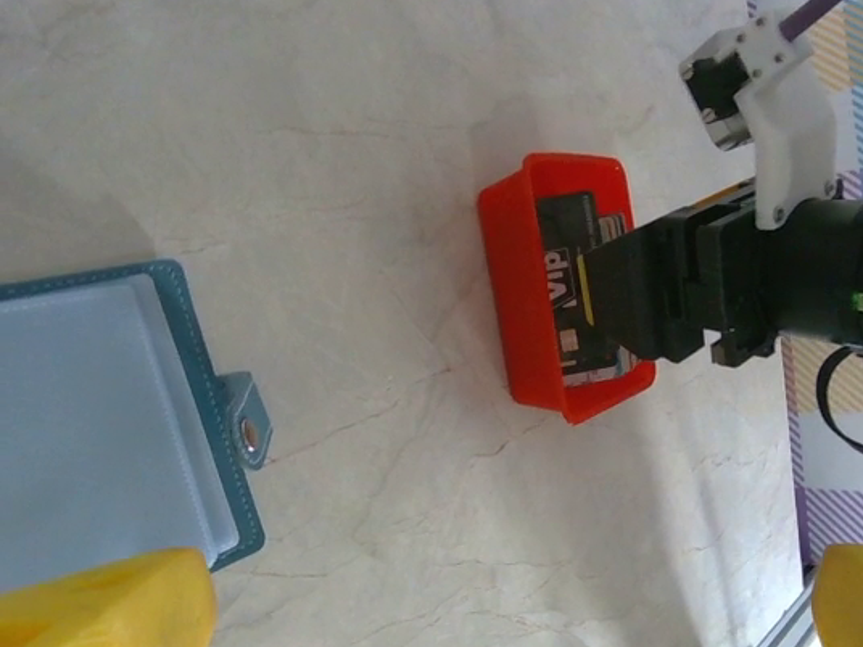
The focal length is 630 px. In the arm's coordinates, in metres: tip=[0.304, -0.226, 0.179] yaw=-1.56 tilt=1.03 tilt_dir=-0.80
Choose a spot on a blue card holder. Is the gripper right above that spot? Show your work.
Blue card holder: pixel (231, 407)
Spot straight below the gripper: (127, 518)
Offset right in the picture ≈ 0.020 m
Offset up in the picture ≈ 0.033 m
Picture right, in the arm's axes = (cos(yaw), sin(yaw)) = (cos(-1.56), sin(-1.56)) = (0.011, -1.000)
Picture up, in the arm's axes = (-sin(yaw), cos(yaw)) = (1.000, 0.011)
Move = offset right × picture right + offset up × picture up = 0.020 × (0.011, -1.000) + 0.033 × (1.000, 0.011) = (0.033, -0.020) m
New position = tip + move = (0.304, -0.226) + (0.033, -0.020) = (0.337, -0.246) m
Distance to move = √(0.033² + (-0.020)²) = 0.039 m
Lined up (within 0.02 m)? 0.039 ≥ 0.02, so no
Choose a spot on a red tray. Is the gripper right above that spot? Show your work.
Red tray: pixel (512, 243)
Spot straight below the gripper: (127, 518)
Offset right in the picture ≈ 0.150 m
Offset up in the picture ≈ 0.117 m
Picture right, in the arm's axes = (cos(yaw), sin(yaw)) = (cos(-1.56), sin(-1.56)) = (0.011, -1.000)
Picture up, in the arm's axes = (-sin(yaw), cos(yaw)) = (1.000, 0.011)
Move = offset right × picture right + offset up × picture up = 0.150 × (0.011, -1.000) + 0.117 × (1.000, 0.011) = (0.119, -0.149) m
New position = tip + move = (0.304, -0.226) + (0.119, -0.149) = (0.423, -0.375) m
Distance to move = √(0.119² + (-0.149)²) = 0.191 m
Lined up (within 0.02 m)? 0.191 ≥ 0.02, so no
